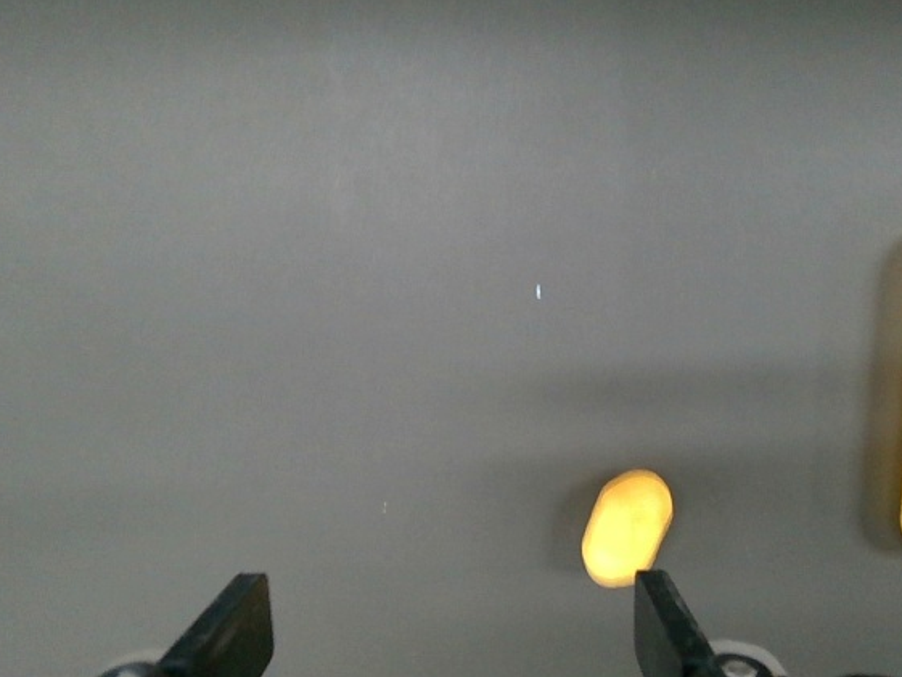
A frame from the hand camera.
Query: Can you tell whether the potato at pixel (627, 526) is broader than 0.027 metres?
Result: yes
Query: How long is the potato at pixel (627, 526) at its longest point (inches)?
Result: approximately 3.8 inches
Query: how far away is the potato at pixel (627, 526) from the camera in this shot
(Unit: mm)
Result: approximately 459 millimetres
